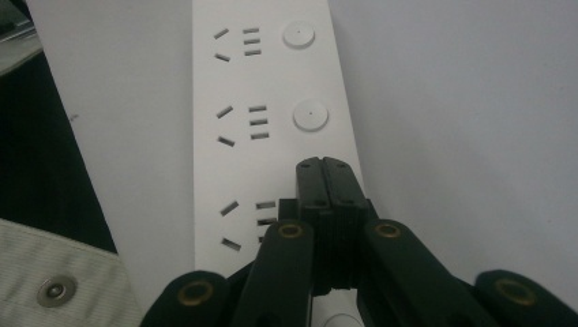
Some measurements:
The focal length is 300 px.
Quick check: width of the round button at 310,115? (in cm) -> Just about 1.4 cm.
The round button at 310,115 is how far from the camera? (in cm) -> Close to 12.5 cm.
